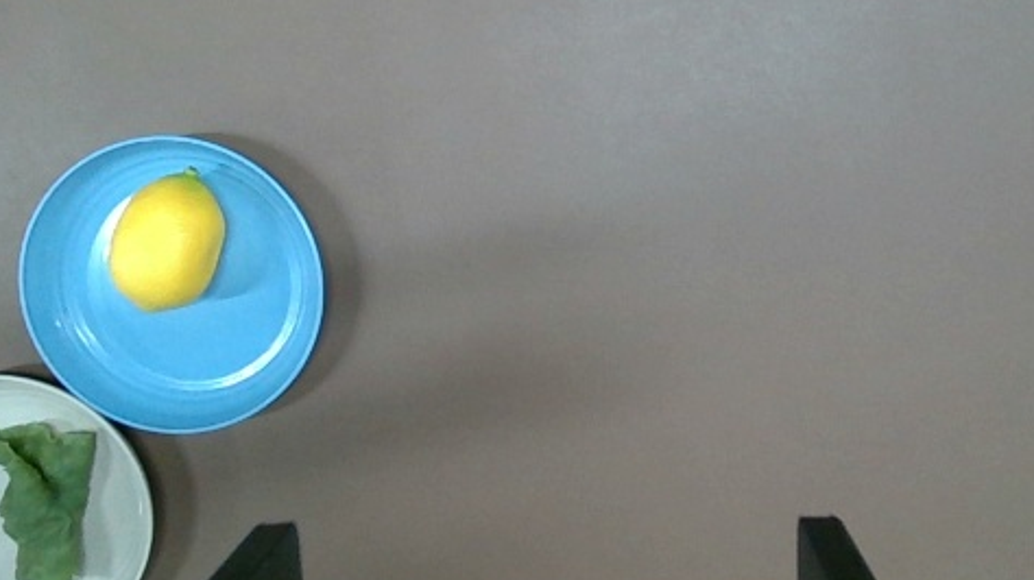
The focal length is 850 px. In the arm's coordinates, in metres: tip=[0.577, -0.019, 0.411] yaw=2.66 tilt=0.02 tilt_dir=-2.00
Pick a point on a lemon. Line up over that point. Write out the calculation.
Lemon: pixel (169, 236)
Going straight down, the gripper lands at: (586, 252)
Error right in the image ≈ -0.249 m
Error up in the image ≈ 0.021 m
Image right, in the arm's axes = (cos(yaw), sin(yaw)) = (cos(2.66), sin(2.66)) = (-0.886, 0.463)
Image up, in the arm's axes = (-sin(yaw), cos(yaw)) = (-0.463, -0.886)
Move = error right × image right + error up × image up = -0.249 × (-0.886, 0.463) + 0.021 × (-0.463, -0.886) = (0.211, -0.134) m
Goal = tip + move = (0.577, -0.019) + (0.211, -0.134) = (0.788, -0.153) m
Distance to move = √(0.211² + (-0.134)²) = 0.250 m
Already lined up (within 0.02 m)? 0.250 ≥ 0.02, so no
